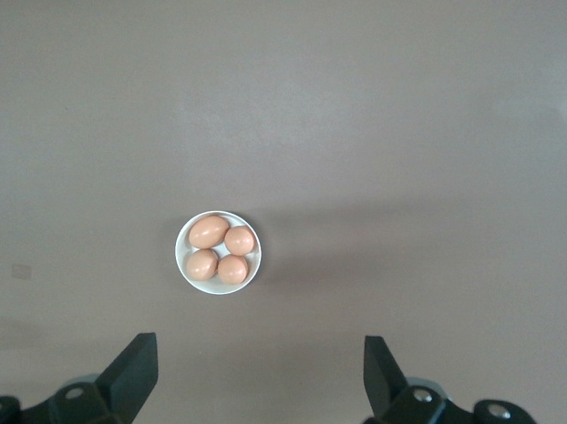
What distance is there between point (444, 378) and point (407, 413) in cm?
54.5

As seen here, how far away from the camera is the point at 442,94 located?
501 millimetres

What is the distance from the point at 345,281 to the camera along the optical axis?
536 millimetres

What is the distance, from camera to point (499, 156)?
1.672 ft

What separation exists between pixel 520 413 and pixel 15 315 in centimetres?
67.8

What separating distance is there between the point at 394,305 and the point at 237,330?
9.69 inches

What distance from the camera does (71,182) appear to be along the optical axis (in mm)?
527

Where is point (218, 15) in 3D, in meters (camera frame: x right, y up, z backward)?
(-0.091, 0.276, -0.495)

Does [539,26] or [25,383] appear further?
[25,383]

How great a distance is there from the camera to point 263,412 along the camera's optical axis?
1.846ft

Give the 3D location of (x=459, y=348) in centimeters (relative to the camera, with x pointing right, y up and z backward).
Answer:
(27.6, -21.3, -54.3)

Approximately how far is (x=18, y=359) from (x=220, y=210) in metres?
0.409

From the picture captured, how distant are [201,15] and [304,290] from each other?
0.426m

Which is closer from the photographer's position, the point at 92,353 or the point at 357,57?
the point at 357,57

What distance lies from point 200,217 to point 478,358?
0.480 meters

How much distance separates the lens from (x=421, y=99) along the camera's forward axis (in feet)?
1.647

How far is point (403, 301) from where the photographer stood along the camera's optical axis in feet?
1.763

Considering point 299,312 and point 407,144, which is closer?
point 407,144

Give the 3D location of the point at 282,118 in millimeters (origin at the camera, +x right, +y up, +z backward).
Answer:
(-2, 135, -510)

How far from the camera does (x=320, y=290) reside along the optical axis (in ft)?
1.766

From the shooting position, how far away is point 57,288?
54.7 cm
